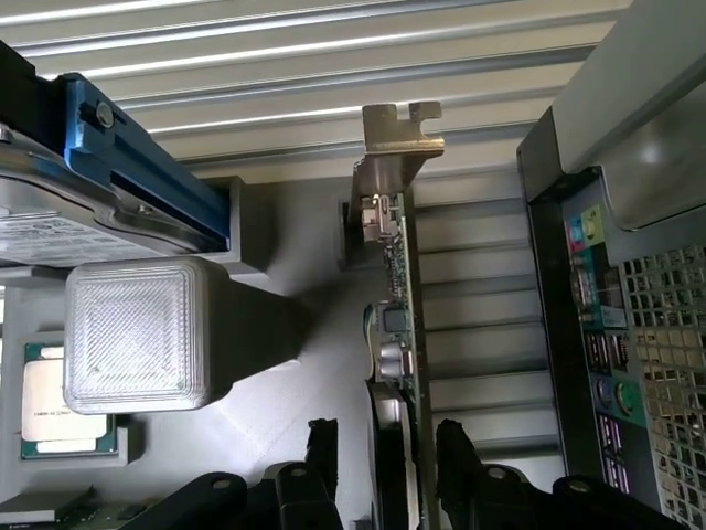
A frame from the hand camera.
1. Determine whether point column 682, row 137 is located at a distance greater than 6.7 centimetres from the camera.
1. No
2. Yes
2.
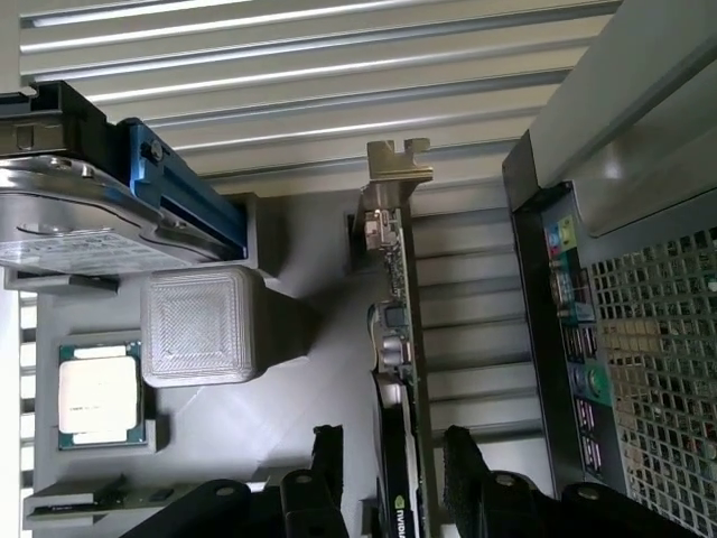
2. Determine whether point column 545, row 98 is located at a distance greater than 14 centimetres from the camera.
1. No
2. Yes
2.
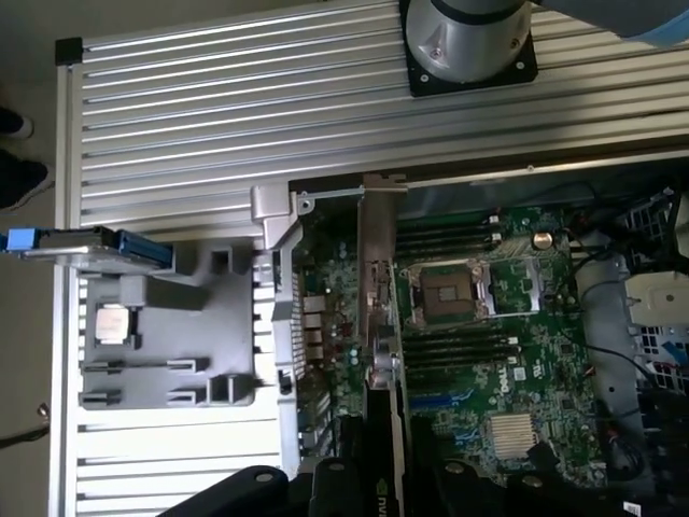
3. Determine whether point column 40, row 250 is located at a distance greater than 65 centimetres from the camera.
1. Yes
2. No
2.
